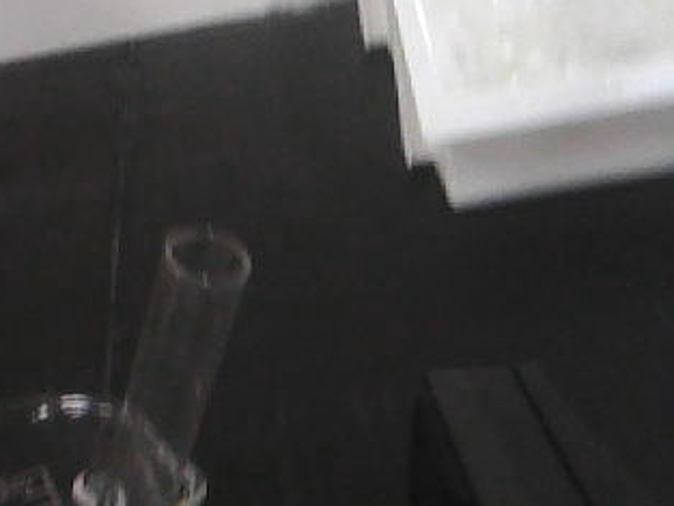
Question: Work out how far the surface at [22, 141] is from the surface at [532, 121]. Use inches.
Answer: about 12.1in

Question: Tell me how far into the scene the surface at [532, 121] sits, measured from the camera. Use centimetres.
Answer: about 44.8cm

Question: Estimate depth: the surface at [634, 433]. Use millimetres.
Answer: about 383mm

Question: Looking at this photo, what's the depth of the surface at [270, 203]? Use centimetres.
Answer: about 52.1cm

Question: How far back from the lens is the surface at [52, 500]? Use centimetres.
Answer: about 29.3cm

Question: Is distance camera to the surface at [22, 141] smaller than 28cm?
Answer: no

